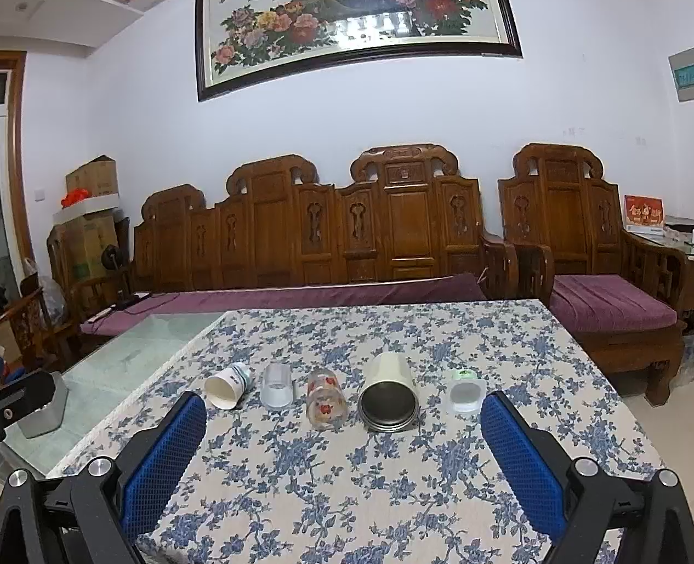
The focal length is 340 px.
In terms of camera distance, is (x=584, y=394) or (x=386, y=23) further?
(x=386, y=23)

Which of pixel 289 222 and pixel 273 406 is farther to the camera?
pixel 289 222

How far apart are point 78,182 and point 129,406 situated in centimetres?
214.5

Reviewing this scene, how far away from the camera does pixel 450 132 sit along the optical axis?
1497mm

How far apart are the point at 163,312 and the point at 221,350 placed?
922mm

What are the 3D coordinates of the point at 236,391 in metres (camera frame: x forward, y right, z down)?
(0.558, -0.198, 0.194)

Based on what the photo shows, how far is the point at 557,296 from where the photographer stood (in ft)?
3.520

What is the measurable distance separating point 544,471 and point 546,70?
6.384ft

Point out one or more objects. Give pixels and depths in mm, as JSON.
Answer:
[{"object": "frosted plastic cup", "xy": [276, 385], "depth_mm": 565}, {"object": "white paper cup", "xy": [228, 386], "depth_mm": 552}, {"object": "cream steel-lined tumbler", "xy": [388, 391], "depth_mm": 471}, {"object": "small green-and-white cup", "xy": [465, 391], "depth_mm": 485}]

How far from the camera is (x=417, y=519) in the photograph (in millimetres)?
312

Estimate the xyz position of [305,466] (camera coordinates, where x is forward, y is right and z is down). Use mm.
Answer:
(419, -58, 256)

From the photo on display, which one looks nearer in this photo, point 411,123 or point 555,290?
point 555,290

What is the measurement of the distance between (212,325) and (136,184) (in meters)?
1.647

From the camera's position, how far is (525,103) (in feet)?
4.459

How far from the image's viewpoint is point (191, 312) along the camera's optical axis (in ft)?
4.866

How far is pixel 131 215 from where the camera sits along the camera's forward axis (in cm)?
201.5

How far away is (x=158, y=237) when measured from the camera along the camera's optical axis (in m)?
1.928

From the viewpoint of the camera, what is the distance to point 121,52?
1687mm
